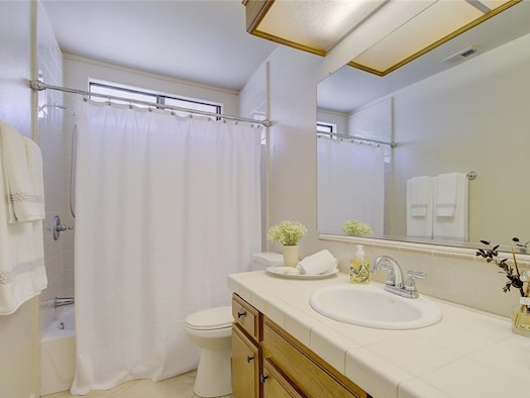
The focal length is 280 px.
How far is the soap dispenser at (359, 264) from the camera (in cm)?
130.4
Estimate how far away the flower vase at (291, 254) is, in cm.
162.1
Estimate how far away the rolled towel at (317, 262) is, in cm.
146.1
